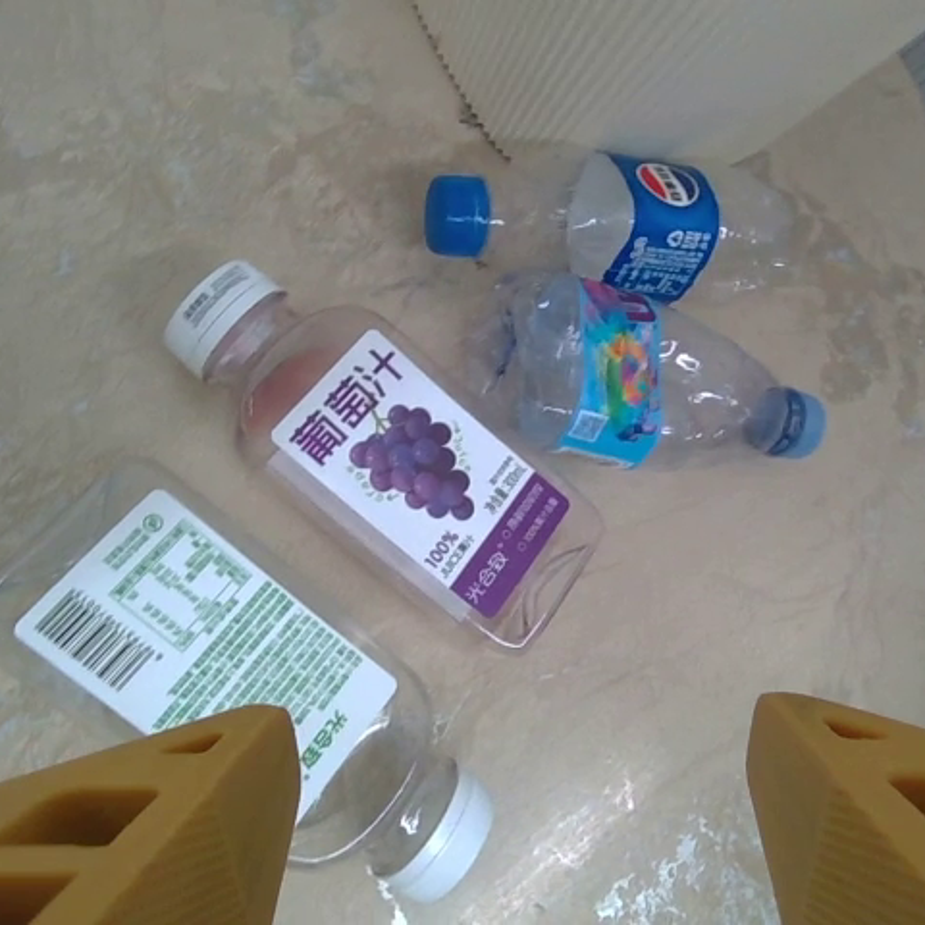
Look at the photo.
**To pass between the white-and-green label at 211,646 and the grape-juice bottle at 413,482 without going around either, which side of the white-and-green label at 211,646 should the fingers skim past, right or left?
A) left
B) right**
B

**To make the white-and-green label at 211,646 bump the grape-juice bottle at 413,482 by a sideways shove, should the shove go rightward or leftward, as the camera sees it?
A) rightward
B) leftward**
A

**When adding a border on one side to centre the colourful label at 615,376, which side gets the border, right or left?
A) right
B) left**
A

**Of the gripper's right or left sides in the wrist camera view, which one lacks the blue-labelled bottle at 650,222?
A) right
B) left**
B

